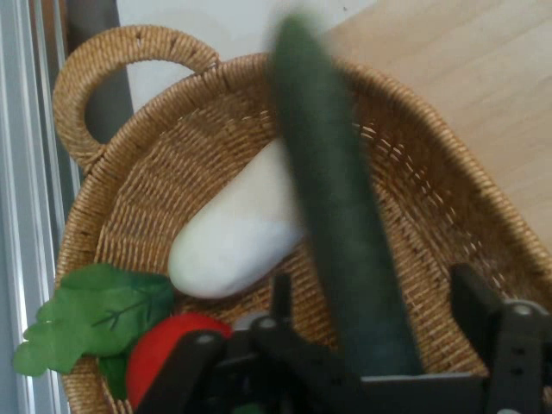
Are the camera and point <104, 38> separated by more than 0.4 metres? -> No
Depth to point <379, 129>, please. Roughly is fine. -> Roughly 0.30 metres
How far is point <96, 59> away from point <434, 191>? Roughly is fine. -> Roughly 0.20 metres
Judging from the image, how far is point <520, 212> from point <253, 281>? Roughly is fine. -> Roughly 0.16 metres
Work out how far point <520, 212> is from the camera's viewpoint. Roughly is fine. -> Roughly 0.30 metres
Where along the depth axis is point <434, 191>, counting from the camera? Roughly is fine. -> Roughly 0.29 metres
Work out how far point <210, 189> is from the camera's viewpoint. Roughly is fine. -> Roughly 0.37 metres
